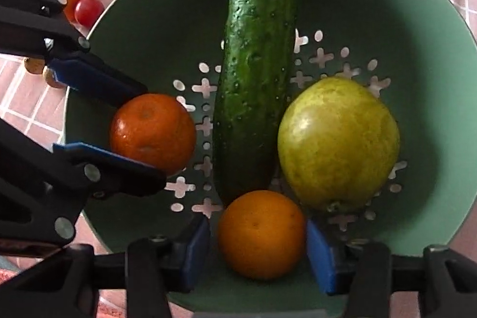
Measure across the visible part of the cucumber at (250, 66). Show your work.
Real size ≈ 3.5 cm
Edges: (223, 63), (290, 72)
Apparent size = √((290 - 223)² + (72 - 63)²) = 68 px
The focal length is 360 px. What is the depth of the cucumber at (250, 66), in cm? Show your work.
Depth = focal length · real size / apparent size = 360 · 3.5 / 68 = 18.5 cm
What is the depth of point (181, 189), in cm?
21.6
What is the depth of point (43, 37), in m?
0.130
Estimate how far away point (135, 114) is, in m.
0.162
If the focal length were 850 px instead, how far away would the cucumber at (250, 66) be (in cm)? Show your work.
Depth = focal length · real size / apparent size = 850 · 3.5 / 68 = 43.8 cm
